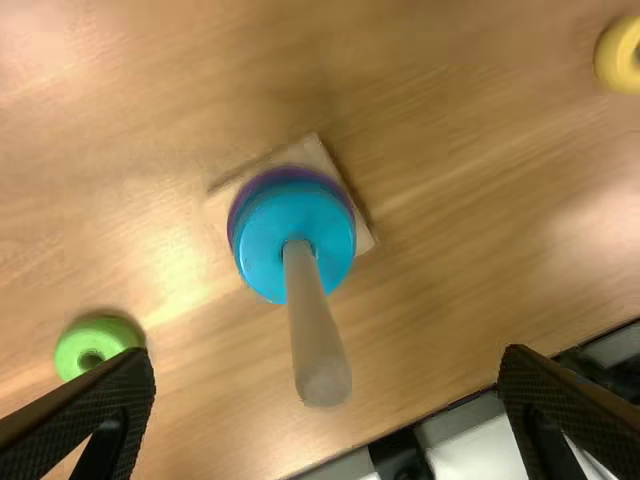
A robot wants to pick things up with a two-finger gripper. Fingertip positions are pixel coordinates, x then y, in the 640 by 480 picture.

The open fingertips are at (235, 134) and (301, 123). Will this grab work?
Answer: No

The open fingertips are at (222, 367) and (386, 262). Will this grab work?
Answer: Yes

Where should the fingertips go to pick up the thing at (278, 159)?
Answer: [[249, 323], [363, 298]]

